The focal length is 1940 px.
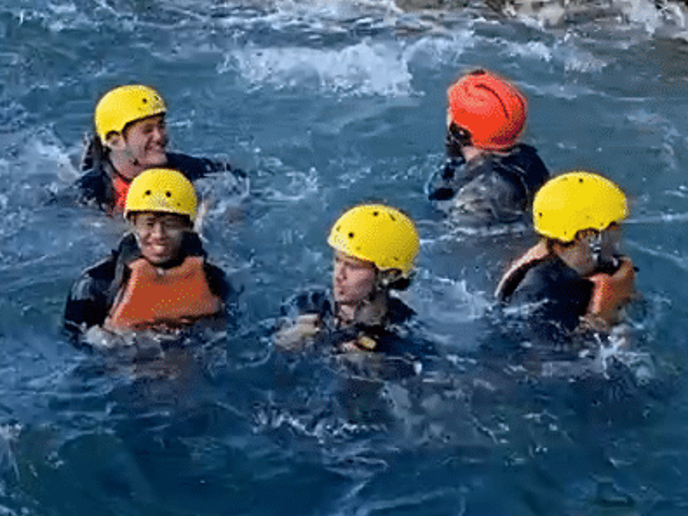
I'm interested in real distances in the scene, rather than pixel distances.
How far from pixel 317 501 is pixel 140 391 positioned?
1453 mm

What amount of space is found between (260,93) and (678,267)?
4439 millimetres

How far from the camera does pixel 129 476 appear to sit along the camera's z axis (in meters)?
11.1

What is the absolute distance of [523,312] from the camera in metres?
12.0

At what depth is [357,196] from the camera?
1487 cm

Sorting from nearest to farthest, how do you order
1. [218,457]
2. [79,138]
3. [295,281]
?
[218,457] < [295,281] < [79,138]

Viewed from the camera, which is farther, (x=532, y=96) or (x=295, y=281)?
(x=532, y=96)

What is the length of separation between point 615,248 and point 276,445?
2482 millimetres

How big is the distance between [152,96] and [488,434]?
12.3 feet

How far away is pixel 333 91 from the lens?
16.6 metres

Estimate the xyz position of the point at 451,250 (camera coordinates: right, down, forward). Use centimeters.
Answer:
(75, -6, 1382)

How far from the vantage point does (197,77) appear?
55.6ft

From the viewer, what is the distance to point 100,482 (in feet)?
36.4

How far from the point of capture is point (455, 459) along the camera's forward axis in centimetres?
1136

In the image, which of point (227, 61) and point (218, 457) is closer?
point (218, 457)

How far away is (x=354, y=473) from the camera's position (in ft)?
36.9

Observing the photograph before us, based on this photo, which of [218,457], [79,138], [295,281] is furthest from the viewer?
[79,138]

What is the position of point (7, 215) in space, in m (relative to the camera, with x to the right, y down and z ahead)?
(-2.53, -0.32, 14.48)

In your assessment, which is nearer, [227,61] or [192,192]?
[192,192]

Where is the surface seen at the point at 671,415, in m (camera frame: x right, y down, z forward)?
(1.94, 0.94, 11.91)

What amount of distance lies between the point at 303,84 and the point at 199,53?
123 cm

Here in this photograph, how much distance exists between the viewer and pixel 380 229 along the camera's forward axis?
11451 mm

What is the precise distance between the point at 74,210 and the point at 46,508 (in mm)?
3994
